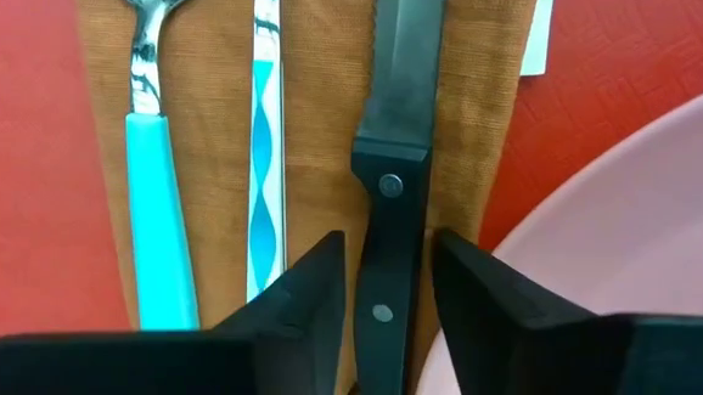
**Question:** Suppose a gust pushed the black riveted knife handle located at [392, 164] rightward in the camera's view. Would that bring it nearer to the plain turquoise handle located at [162, 255] side to side?
**Answer:** no

**Question:** If you swept your gaze across the photo from one side edge to the other, which edge, right or left, should you start from to reach the plate located at [622, 243] as late as possible?
**Answer:** left

**Question:** To get the black riveted knife handle located at [392, 164] sliding toward the plain turquoise handle located at [162, 255], which side of it do I hit, left or right, camera view?
**Answer:** right

